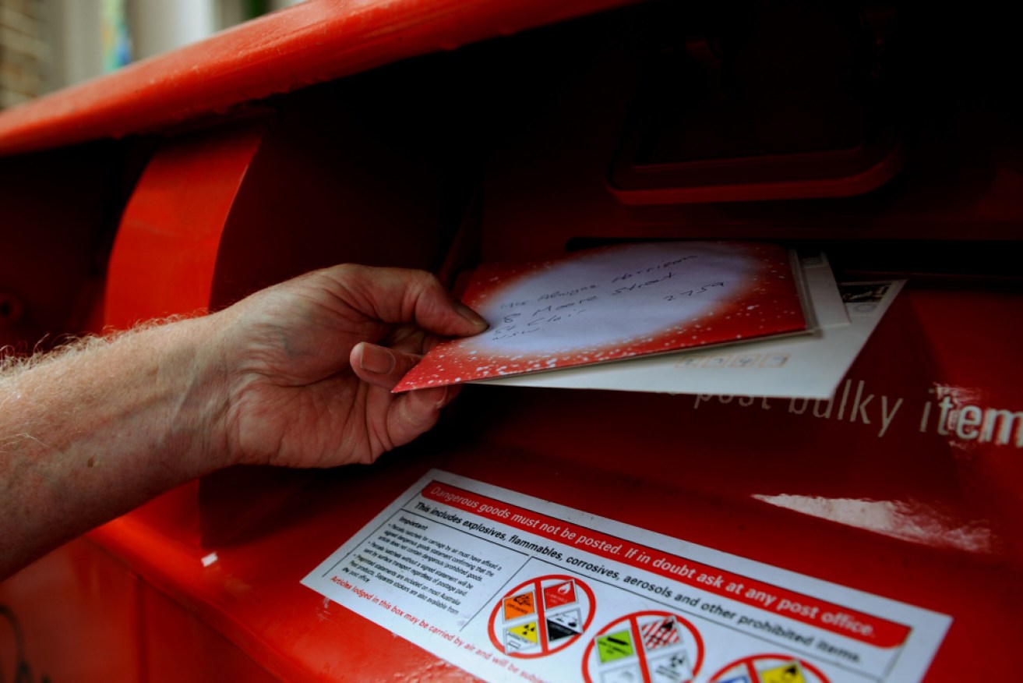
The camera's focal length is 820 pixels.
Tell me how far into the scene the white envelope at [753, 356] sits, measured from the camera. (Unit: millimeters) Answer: roughly 332 mm
